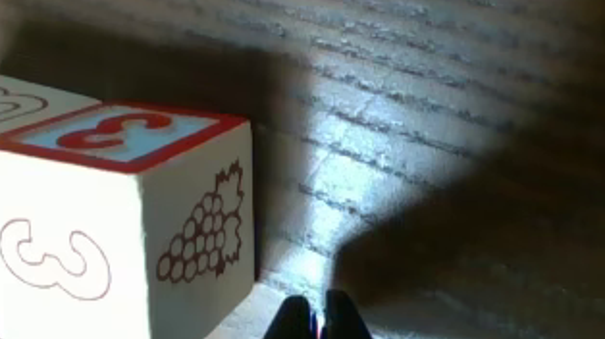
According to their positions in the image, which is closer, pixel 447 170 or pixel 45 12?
pixel 447 170

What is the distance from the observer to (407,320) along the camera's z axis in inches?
3.95

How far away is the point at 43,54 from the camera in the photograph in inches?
4.55

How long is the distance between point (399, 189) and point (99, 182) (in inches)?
1.69

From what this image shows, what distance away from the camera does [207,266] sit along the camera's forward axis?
0.09 meters

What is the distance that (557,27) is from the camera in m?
0.08

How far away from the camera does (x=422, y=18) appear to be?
8.5cm

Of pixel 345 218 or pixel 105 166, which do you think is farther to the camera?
pixel 345 218

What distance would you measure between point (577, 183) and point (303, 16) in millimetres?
45

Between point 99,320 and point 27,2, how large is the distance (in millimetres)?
63

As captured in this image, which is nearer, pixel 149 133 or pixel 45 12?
pixel 149 133

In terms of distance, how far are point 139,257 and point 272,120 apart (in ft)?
0.10

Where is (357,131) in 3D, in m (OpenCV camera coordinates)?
(0.008, -0.006, 0.094)

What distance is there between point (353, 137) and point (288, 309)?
0.088ft

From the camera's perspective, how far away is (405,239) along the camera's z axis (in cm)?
9.6

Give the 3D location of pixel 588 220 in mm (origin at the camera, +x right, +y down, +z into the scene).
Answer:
(38, 7, 84)

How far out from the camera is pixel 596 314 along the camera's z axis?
8.8 centimetres

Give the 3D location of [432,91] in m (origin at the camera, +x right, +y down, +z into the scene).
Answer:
(0.018, -0.011, 0.087)

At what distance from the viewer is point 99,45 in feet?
0.36

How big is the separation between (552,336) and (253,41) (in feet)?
0.20

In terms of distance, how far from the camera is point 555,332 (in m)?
0.09
